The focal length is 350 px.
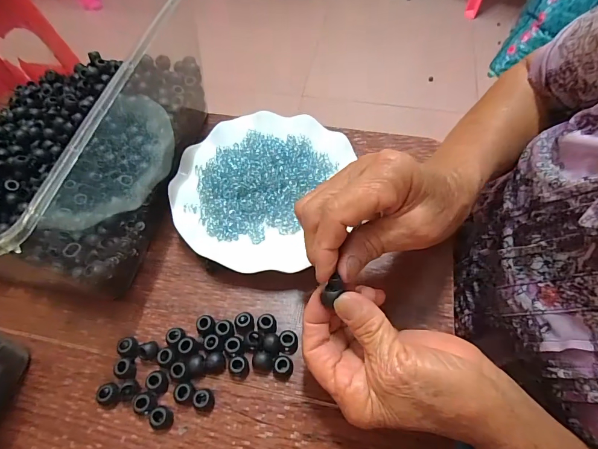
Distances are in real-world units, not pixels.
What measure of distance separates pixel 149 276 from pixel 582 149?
1.138 ft

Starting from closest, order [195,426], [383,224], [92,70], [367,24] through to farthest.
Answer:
[383,224], [195,426], [92,70], [367,24]

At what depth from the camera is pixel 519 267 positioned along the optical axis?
0.257 meters

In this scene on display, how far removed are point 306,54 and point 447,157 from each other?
6.870 feet

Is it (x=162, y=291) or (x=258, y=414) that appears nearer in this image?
(x=258, y=414)

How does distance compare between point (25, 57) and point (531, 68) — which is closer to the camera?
point (531, 68)

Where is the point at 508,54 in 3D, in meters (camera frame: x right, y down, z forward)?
(0.715, -0.579, 1.204)

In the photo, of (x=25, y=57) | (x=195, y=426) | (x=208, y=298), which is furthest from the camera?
(x=25, y=57)

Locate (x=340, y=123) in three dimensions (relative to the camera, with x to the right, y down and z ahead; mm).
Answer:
(146, -362, 1251)

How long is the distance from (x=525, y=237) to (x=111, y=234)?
336 millimetres

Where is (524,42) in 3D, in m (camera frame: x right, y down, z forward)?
(0.739, -0.596, 1.160)

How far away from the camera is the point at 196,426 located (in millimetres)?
249

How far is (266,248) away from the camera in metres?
0.313

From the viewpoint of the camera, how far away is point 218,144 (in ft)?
1.199

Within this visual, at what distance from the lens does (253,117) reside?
1.243ft

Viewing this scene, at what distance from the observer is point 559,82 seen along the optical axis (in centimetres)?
27.7

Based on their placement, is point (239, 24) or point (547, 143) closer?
point (547, 143)

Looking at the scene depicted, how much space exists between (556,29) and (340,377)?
1.369 m

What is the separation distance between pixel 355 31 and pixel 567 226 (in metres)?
1.725

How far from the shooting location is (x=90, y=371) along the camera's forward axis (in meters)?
0.271

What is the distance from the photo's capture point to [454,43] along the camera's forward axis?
1501 millimetres

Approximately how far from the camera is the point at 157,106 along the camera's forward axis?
342 mm
